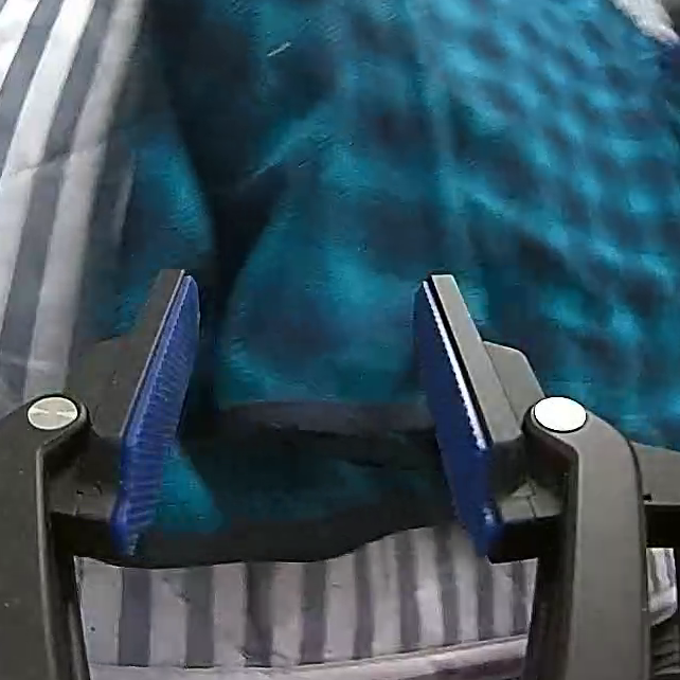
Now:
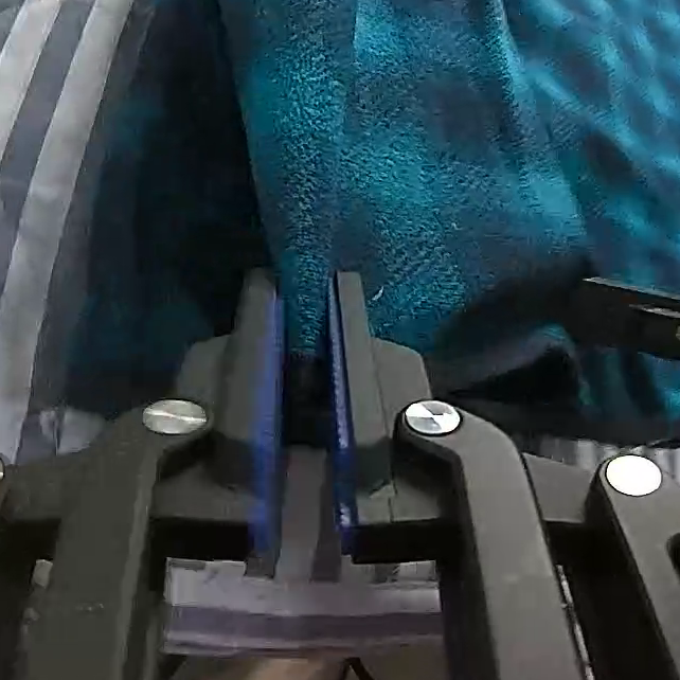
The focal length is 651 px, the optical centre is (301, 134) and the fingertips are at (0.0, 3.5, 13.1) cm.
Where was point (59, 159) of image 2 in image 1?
[52, 333]
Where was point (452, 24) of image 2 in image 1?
[393, 148]
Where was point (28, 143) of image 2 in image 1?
[21, 320]
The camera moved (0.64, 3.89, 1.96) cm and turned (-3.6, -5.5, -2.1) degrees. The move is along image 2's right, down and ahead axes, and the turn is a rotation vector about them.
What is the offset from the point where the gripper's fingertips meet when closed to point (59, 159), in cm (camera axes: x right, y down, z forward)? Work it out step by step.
Same point in image 1: (52, 333)
Lens distortion: too large to triangulate
Depth by eye ≈ 16.8 cm
Right of the camera ≈ -6.6 cm
Down from the camera ≈ 0.7 cm
From the fingertips = (right, down, depth) - fingertips = (-6.6, 0.7, 16.8) - (0.0, 3.5, 13.1) = (-6.6, -2.8, 3.7) cm
Between the fingers? no
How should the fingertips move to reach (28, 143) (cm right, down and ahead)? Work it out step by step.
Same point in image 1: (21, 320)
Lens distortion: too large to triangulate
Depth by eye ≈ 16.4 cm
Right of the camera ≈ -7.4 cm
Down from the camera ≈ 0.2 cm
From the fingertips = (right, down, depth) - fingertips = (-7.4, 0.2, 16.4) - (0.0, 3.5, 13.1) = (-7.4, -3.3, 3.3) cm
Between the fingers? no
